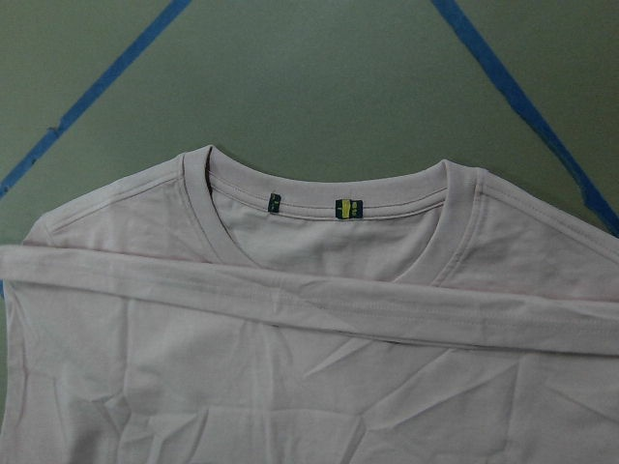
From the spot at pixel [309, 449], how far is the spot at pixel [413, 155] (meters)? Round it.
0.21
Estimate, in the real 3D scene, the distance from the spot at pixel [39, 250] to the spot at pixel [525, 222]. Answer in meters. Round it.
0.35
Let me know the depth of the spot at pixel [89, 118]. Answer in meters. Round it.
0.33
